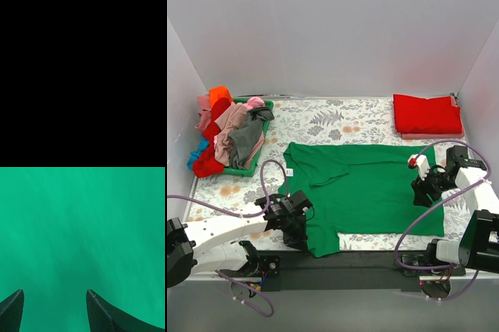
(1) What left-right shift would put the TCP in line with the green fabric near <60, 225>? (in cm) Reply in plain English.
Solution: The off-center distance of the green fabric near <60, 225> from the gripper centerline is 0.6 centimetres right.
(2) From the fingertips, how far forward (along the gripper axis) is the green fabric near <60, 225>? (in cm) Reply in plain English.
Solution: Along the gripper's pointing direction, the green fabric near <60, 225> lies ahead of the fingertips by 9.3 centimetres.
